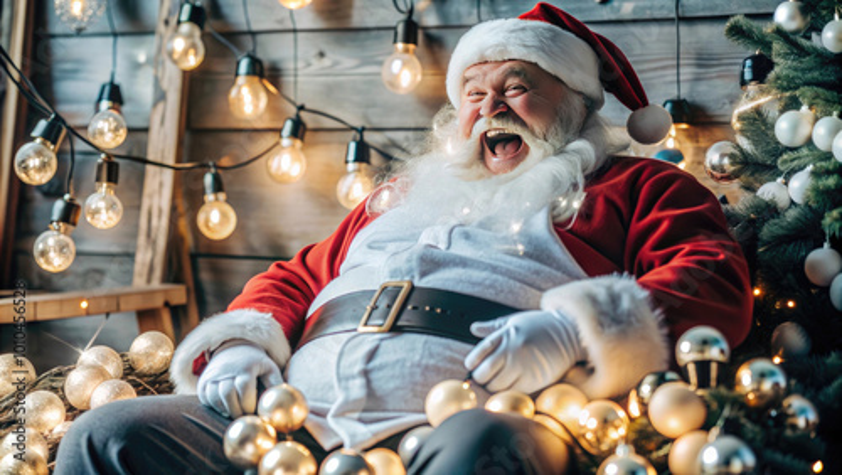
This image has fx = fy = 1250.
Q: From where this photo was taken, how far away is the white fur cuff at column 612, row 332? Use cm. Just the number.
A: 212
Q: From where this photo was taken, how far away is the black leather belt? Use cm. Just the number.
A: 229
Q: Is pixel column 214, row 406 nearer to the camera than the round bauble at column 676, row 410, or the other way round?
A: round bauble at column 676, row 410
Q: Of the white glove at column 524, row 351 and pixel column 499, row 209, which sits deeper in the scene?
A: pixel column 499, row 209
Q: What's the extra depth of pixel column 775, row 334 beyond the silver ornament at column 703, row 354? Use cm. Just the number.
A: 40
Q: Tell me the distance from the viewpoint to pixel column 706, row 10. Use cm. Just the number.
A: 313
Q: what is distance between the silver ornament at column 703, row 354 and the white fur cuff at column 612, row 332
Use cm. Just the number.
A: 17
